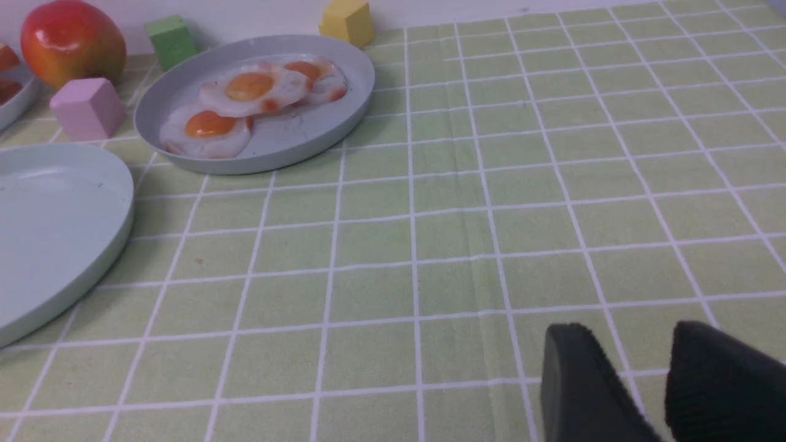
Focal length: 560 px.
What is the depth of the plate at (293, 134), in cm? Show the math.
Physical size ≈ 18.3 cm
Edges: (140, 134), (374, 75)
Apparent size = √((374 - 140)² + (134 - 75)²) = 241 px
Distance from the camera = focal length × physical size / apparent size = 560 × 18.3 / 241 = 42.5 cm
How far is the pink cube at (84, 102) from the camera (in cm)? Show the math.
Physical size ≈ 5.4 cm
Edges: (72, 80), (105, 139)
Apparent size = √((105 - 72)² + (139 - 80)²) = 68 px
Distance from the camera = focal length × physical size / apparent size = 560 × 5.4 / 68 = 44.5 cm
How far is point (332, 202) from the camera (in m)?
0.360
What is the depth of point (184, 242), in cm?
34.8
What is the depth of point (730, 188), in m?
0.325
